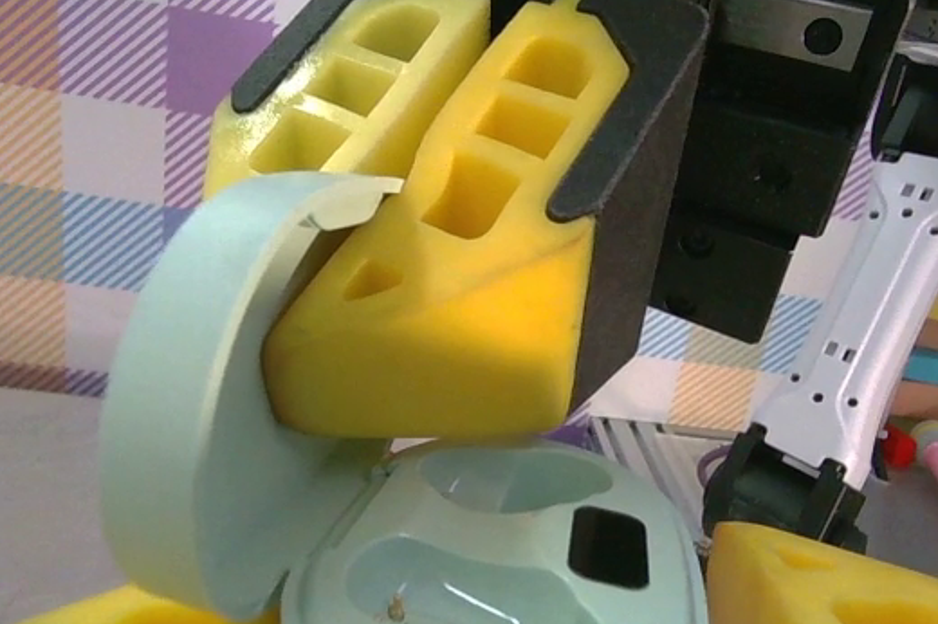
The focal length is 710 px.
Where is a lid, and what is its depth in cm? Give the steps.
Location: (219, 496)
Opposite edges: (235, 619), (256, 178)
Size in pixels = sqrt((256 - 235)**2 + (619 - 178)**2) = 441 px
True size ~ 3.8 cm
Distance = focal length * true size / size in pixels = 710 * 3.8 / 441 = 6.1 cm
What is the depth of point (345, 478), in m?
0.09
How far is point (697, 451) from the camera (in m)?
0.72
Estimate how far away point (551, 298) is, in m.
0.08
